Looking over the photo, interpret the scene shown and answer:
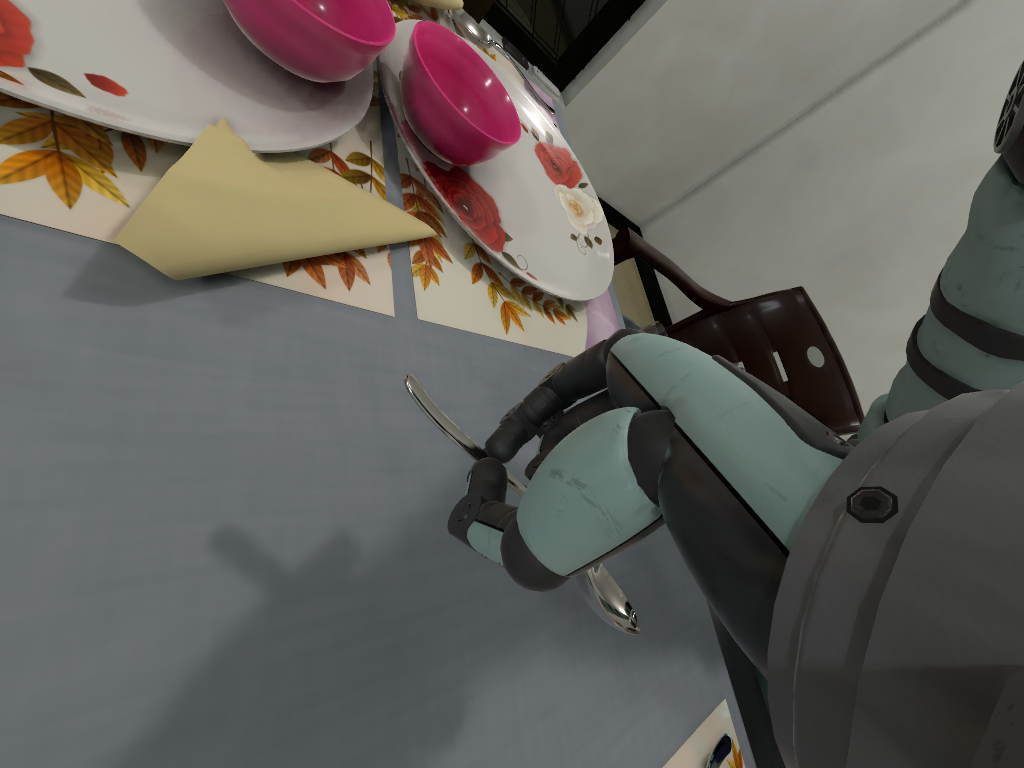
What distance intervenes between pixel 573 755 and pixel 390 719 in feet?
0.403

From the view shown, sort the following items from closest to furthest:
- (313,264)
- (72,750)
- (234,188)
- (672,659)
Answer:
(72,750) < (234,188) < (313,264) < (672,659)

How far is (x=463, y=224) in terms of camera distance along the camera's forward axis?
0.307 meters

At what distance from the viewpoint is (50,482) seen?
5.35 inches

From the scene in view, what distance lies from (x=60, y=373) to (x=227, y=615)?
4.20 inches

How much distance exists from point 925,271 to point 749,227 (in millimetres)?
804

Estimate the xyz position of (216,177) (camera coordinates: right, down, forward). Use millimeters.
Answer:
(-130, -91, 180)

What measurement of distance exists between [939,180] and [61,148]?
270.0 cm

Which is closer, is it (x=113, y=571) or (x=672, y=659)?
(x=113, y=571)

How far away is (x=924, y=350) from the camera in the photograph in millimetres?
256

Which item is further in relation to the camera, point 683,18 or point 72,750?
point 683,18

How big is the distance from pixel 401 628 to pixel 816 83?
288.4cm

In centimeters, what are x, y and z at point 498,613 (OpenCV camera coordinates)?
(-0.8, 13.1, 23.3)

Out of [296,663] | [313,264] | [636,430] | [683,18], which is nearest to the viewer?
[636,430]

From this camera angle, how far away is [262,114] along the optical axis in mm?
239

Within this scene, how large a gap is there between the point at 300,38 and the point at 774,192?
2.672 m

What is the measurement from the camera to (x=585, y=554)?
83mm

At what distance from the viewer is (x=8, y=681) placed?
4.60 inches

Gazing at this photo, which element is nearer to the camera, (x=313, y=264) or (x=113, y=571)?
(x=113, y=571)

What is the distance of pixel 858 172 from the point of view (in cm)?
197.4

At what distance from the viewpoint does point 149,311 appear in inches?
6.77

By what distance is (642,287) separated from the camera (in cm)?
271.4

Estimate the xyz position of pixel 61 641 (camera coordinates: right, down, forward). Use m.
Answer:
(-0.139, 0.079, 0.126)
